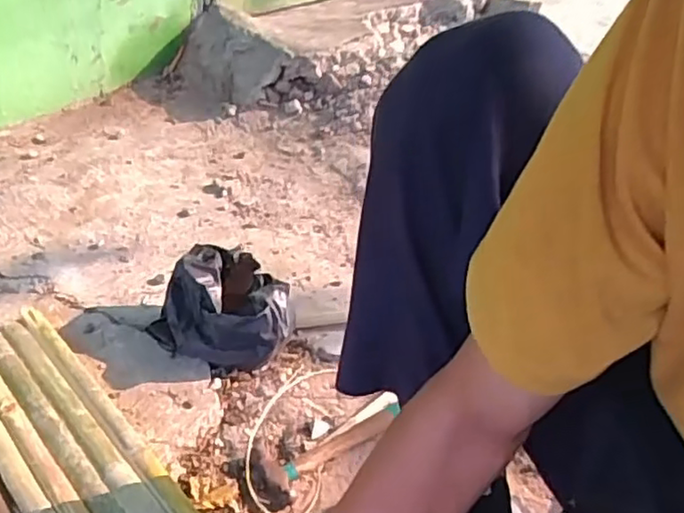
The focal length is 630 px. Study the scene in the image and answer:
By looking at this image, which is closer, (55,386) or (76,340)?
(55,386)

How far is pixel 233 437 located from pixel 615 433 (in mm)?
500

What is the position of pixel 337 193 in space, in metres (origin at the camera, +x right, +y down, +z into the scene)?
(-0.019, -0.120, 1.273)

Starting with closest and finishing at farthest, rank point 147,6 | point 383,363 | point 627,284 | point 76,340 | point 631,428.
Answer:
1. point 627,284
2. point 631,428
3. point 383,363
4. point 76,340
5. point 147,6

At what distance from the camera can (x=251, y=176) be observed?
1293 millimetres

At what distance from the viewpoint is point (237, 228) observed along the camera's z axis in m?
1.153

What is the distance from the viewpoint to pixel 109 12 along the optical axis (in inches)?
53.70

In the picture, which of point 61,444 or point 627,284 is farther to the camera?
point 61,444

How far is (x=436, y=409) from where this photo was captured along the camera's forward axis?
0.436m

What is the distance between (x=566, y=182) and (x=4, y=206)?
1056 millimetres

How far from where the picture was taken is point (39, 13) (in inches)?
49.79

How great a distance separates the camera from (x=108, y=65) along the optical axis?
1.413m

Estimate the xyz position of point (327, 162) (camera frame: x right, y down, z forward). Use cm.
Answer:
(-4.1, -19.1, 134.0)

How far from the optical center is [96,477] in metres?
0.653

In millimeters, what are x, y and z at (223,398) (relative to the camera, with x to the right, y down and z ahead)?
(-161, 191, 820)

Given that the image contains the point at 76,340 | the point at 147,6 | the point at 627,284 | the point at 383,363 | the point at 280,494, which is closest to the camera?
the point at 627,284

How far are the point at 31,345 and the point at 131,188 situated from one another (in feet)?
1.544

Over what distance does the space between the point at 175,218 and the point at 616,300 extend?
0.951m

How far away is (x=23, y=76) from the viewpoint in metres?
1.286

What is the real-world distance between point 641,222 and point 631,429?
0.173 m

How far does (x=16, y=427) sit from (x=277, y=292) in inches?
15.11

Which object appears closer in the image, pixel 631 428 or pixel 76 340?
pixel 631 428

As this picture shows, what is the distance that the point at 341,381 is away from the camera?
64.8 centimetres
